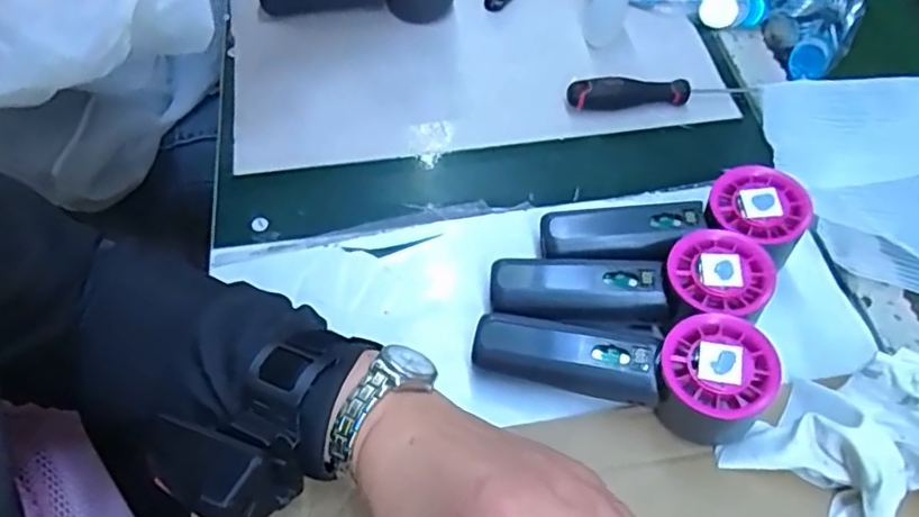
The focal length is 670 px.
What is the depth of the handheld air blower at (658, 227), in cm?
41.5
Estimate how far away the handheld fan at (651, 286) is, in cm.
39.6
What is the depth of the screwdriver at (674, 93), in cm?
50.1
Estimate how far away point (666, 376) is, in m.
0.34
